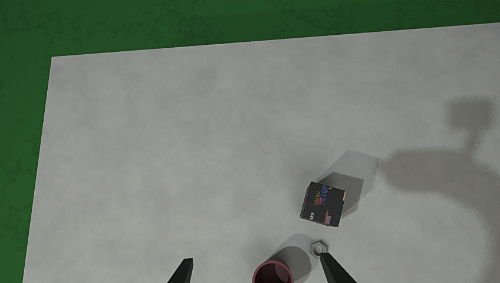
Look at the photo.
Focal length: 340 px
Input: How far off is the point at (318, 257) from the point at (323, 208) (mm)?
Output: 136
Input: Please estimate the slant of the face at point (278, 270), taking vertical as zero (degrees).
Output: 90
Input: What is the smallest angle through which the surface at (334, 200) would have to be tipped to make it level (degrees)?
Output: 0
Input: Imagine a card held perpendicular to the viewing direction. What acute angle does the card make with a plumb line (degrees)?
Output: 75
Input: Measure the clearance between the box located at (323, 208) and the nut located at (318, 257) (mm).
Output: 30
